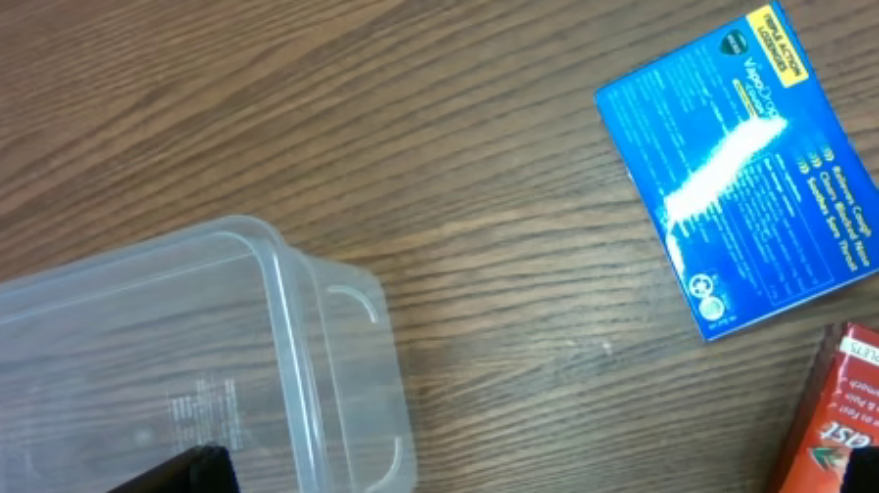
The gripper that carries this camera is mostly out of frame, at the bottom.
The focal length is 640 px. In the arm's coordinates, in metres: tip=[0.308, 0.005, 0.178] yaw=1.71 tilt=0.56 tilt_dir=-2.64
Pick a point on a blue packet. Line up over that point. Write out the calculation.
Blue packet: pixel (776, 222)
Going straight down, the gripper lands at: (622, 370)
Gap right in the image ≈ 0.060 m
Gap up in the image ≈ 0.060 m
Image right, in the arm's axes = (cos(yaw), sin(yaw)) = (cos(1.71), sin(1.71)) = (-0.139, 0.990)
Image up, in the arm's axes = (-sin(yaw), cos(yaw)) = (-0.990, -0.139)
Move = gap right * image right + gap up * image up = 0.060 * (-0.139, 0.990) + 0.060 * (-0.990, -0.139) = (-0.068, 0.051) m
Goal = tip + move = (0.308, 0.005) + (-0.068, 0.051) = (0.240, 0.056) m
Distance to move = sqrt((-0.068)^2 + 0.051^2) = 0.085 m
Lined up already (within 0.02 m)? 0.085 >= 0.02, so no
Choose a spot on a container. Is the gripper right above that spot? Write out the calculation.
Container: pixel (196, 339)
Going straight down, the gripper lands at: (622, 370)
Gap right in the image ≈ -0.221 m
Gap up in the image ≈ 0.009 m
Image right, in the arm's axes = (cos(yaw), sin(yaw)) = (cos(1.71), sin(1.71)) = (-0.139, 0.990)
Image up, in the arm's axes = (-sin(yaw), cos(yaw)) = (-0.990, -0.139)
Move = gap right * image right + gap up * image up = -0.221 * (-0.139, 0.990) + 0.009 * (-0.990, -0.139) = (0.022, -0.220) m
Goal = tip + move = (0.308, 0.005) + (0.022, -0.220) = (0.330, -0.215) m
Distance to move = sqrt(0.022^2 + (-0.220)^2) = 0.221 m
Lined up (within 0.02 m)? 0.221 >= 0.02, so no
